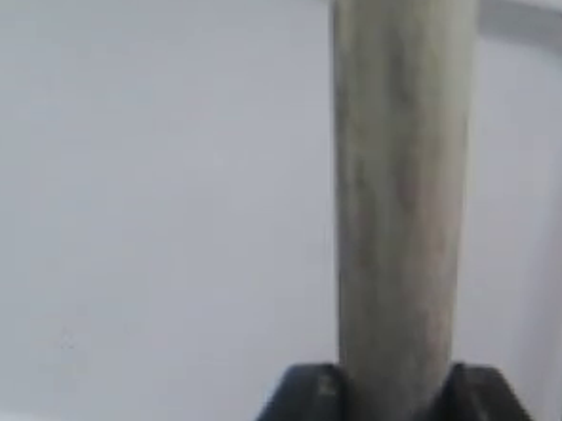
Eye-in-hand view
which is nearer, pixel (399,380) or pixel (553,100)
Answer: Pixel (399,380)
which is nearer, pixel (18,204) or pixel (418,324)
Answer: Pixel (418,324)
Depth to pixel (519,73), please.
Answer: 12.0 inches
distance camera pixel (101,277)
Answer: 12.9 inches
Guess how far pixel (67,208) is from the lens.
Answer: 12.9 inches
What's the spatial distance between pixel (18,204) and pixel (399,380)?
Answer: 9.7 inches
